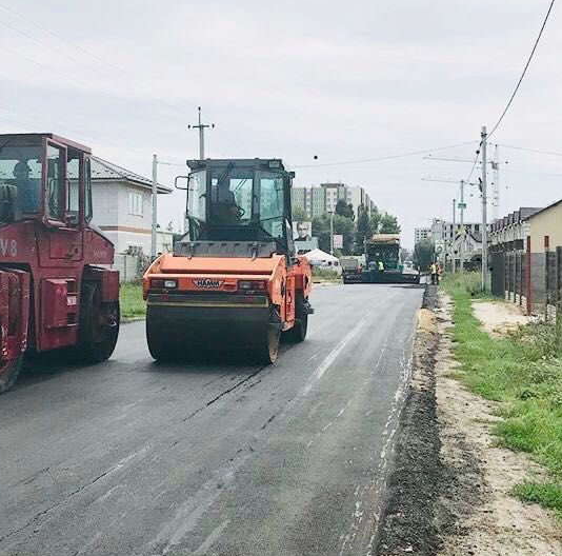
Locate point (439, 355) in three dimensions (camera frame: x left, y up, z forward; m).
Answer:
(-2.74, -1.34, 14.63)

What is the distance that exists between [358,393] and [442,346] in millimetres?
5923

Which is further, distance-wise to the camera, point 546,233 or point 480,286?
point 546,233

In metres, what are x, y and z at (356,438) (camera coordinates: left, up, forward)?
(-0.70, -1.50, 7.88)

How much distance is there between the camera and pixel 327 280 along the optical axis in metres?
64.2

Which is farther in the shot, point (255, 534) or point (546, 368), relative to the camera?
point (546, 368)

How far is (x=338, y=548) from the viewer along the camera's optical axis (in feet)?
16.4

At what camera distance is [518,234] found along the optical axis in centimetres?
6437

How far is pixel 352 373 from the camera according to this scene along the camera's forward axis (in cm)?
1208

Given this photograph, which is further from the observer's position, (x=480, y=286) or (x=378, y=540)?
(x=480, y=286)

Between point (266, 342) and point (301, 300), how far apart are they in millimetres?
3341

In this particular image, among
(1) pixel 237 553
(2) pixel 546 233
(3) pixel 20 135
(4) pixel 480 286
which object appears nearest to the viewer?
(1) pixel 237 553

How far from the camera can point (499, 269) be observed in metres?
34.1

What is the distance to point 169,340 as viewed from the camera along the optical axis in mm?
12038

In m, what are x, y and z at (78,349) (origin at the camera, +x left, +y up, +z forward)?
(2.97, -1.04, 12.25)

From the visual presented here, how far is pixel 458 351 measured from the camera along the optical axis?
1497 centimetres

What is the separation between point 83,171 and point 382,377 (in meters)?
5.09

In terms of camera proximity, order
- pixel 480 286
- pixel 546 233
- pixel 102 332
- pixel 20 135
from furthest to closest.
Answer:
pixel 546 233 → pixel 480 286 → pixel 102 332 → pixel 20 135

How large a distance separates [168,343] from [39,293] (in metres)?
2.35

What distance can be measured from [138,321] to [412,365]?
9.04m

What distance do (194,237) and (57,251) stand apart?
11.2 ft

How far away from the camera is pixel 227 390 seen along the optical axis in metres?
10.3

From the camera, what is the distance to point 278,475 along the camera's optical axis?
6.50 metres
